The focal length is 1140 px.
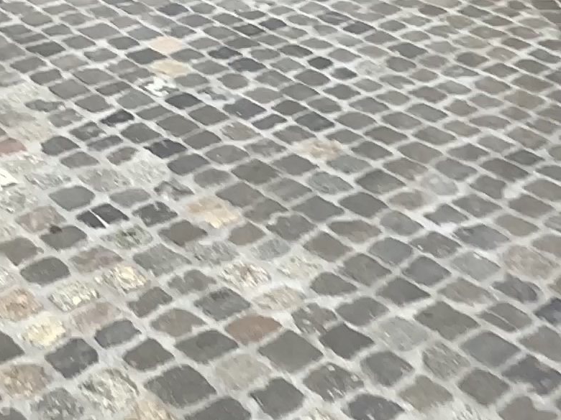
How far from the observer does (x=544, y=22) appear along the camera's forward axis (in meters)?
3.94

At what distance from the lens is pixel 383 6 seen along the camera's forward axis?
3.96 meters

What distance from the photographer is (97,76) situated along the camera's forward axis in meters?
3.28

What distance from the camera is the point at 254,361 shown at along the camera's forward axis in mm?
2246

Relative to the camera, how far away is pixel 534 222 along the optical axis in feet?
9.08

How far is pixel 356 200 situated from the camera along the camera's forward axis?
278 cm

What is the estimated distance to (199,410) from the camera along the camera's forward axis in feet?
6.94

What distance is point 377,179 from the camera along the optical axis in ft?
9.45

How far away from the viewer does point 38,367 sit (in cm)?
218
